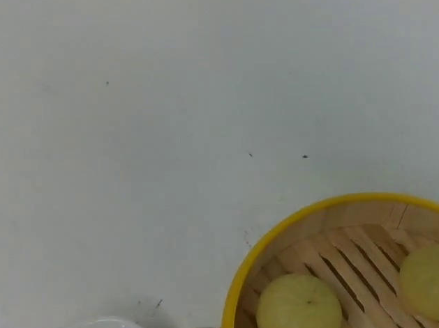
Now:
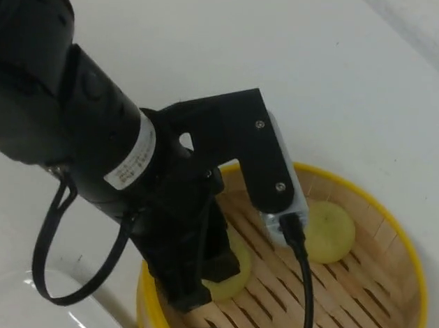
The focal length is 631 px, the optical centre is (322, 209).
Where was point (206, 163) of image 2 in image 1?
moved
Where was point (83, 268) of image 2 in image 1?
[163, 314]
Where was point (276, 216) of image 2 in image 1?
moved
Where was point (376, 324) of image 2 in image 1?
out of view
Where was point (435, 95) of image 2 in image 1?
out of view
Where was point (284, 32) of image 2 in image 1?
[398, 38]
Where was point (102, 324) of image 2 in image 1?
out of view
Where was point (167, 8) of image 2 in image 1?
[269, 16]
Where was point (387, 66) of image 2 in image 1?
out of view
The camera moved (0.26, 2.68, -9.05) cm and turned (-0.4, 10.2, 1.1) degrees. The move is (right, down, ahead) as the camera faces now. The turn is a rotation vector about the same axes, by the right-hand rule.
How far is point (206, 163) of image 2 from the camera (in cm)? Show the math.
In image 1: it moved, so can't triangulate
Estimated depth ~ 35.6 cm
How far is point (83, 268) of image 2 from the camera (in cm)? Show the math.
In image 1: (163, 314)
Lens distortion: small
With the camera's turn undone = (163, 314) rotated by (0.4, -10.2, -1.1) degrees = (39, 320)
Shift in y = 320 - 268 = 52 px
Pixels from centre = 320 - 209 = 111 px
Depth = (focal length * move down - pixels from centre * move ahead) / shift = (631 * 2.68 - 111 * (-9.05)) / 52 = (1691.08 - (-1004.55)) / 52 = 2695.63 / 52 = 51.8 cm
